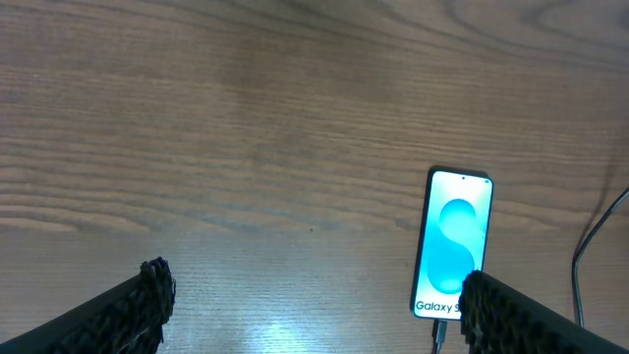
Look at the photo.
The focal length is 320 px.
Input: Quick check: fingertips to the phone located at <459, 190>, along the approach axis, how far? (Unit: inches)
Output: It's 9.1 in.
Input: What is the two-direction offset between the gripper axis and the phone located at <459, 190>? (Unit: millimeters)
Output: It's 153 mm right and 91 mm down in the gripper's frame.
